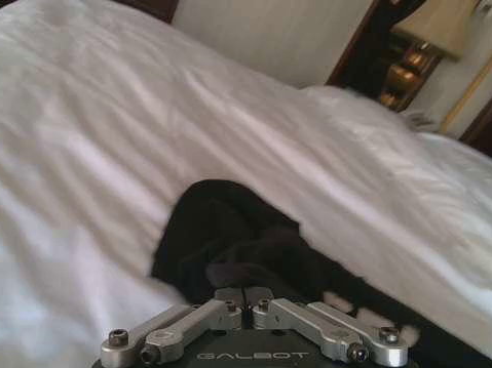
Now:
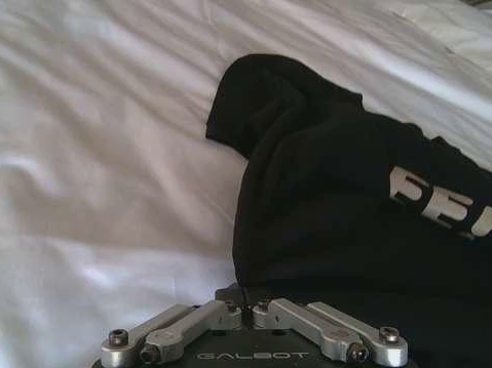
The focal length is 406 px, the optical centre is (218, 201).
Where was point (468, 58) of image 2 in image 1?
[405, 185]
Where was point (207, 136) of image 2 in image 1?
[152, 273]
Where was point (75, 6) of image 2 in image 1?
[49, 111]
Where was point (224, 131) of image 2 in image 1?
[165, 272]
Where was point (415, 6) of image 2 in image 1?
[365, 127]
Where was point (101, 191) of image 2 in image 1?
[36, 336]
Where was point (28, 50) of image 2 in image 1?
out of view
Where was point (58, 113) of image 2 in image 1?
[9, 241]
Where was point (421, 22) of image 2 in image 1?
[369, 142]
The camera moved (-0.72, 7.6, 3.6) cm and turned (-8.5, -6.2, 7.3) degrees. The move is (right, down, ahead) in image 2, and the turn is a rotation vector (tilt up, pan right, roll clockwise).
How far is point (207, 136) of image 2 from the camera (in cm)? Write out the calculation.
Same point in image 1: (152, 273)
Lens distortion: small
With the camera's turn undone = (152, 273) rotated by (8.5, 6.2, -7.3) degrees = (203, 217)
Shift in y = 217 - 136 = 81 px
Pixels from centre = 217 - 201 = 16 px
Depth = (focal length · move down - pixels from centre · move ahead) / shift = (406 · 7.6 - 16 · 3.6) / 81 = (3085.6 - 57.6) / 81 = 3028 / 81 = 37.4 cm
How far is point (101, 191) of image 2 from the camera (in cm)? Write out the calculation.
Same point in image 1: (36, 336)
Lens distortion: small
With the camera's turn undone = (36, 336) rotated by (8.5, 6.2, -7.3) degrees = (106, 286)
Shift in y = 286 - 191 = 95 px
Pixels from centre = 286 - 201 = 85 px
Depth = (focal length · move down - pixels from centre · move ahead) / shift = (406 · 7.6 - 85 · 3.6) / 95 = (3085.6 - 306) / 95 = 2779.6 / 95 = 29.3 cm
